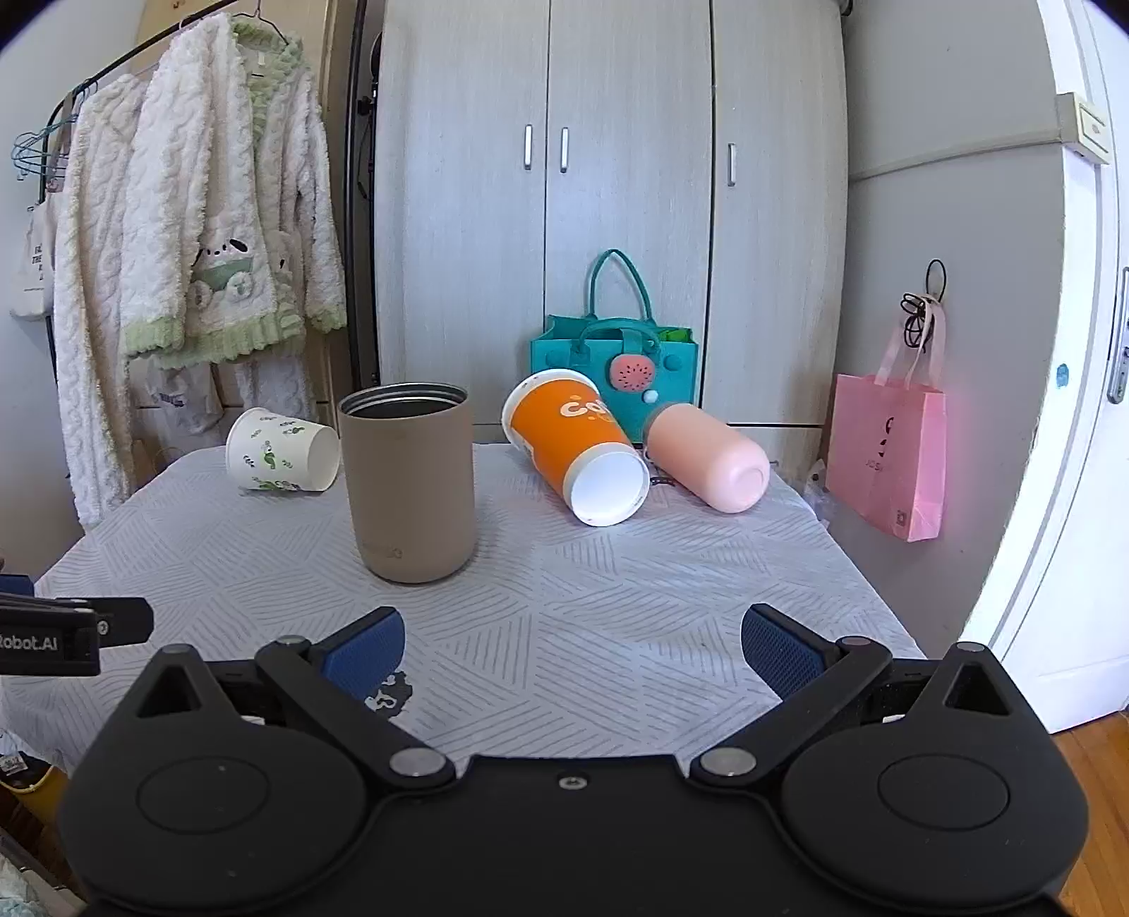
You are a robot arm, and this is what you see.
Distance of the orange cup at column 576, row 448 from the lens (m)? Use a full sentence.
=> In camera coordinates, the orange cup at column 576, row 448 has a depth of 0.357m.
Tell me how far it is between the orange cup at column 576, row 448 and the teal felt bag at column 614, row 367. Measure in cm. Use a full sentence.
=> The distance from the orange cup at column 576, row 448 to the teal felt bag at column 614, row 367 is 55.1cm.
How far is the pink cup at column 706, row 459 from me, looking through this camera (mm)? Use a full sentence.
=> In camera coordinates, the pink cup at column 706, row 459 has a depth of 381mm.
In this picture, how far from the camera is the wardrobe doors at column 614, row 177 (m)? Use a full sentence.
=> The distance between the lens and the wardrobe doors at column 614, row 177 is 0.934m.
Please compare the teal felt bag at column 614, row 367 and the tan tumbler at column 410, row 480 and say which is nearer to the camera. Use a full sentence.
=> Of the two, the teal felt bag at column 614, row 367 and the tan tumbler at column 410, row 480, the one nearest the camera is the tan tumbler.
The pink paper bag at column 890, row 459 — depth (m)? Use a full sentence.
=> From the viewpoint of this photo, the pink paper bag at column 890, row 459 is 0.832m away.
